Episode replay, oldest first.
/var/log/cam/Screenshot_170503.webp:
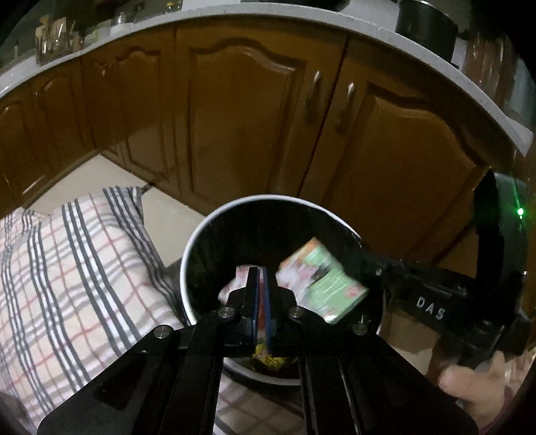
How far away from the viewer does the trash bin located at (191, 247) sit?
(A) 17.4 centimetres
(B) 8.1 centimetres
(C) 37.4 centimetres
A

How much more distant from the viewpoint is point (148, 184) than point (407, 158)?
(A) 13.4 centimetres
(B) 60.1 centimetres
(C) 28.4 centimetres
B

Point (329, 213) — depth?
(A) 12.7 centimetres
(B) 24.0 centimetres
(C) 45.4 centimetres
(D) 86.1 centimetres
B

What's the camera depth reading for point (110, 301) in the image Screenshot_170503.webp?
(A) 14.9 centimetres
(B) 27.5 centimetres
A

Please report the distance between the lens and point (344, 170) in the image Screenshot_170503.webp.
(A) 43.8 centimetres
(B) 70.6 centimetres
A

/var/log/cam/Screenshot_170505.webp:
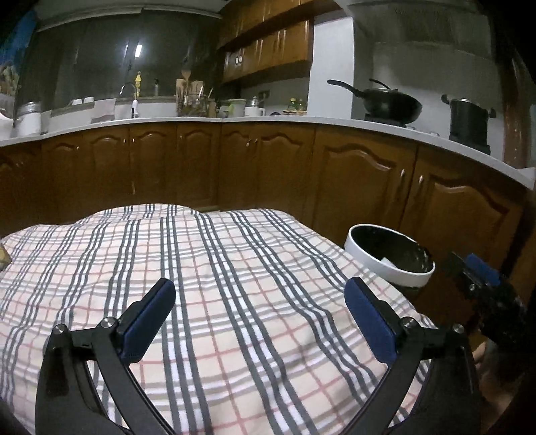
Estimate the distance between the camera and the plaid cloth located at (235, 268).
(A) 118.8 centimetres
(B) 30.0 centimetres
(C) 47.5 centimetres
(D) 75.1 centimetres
B

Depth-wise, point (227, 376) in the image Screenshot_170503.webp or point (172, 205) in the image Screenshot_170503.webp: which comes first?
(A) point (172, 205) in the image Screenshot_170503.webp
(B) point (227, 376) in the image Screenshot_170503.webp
B

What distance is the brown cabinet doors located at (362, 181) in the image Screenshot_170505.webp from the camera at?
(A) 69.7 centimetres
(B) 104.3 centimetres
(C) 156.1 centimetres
A

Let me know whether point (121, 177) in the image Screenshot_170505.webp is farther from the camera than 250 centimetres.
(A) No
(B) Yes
A

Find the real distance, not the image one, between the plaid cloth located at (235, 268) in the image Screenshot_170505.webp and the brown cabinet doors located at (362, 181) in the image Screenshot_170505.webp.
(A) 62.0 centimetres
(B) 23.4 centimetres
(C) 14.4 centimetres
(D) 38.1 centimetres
A

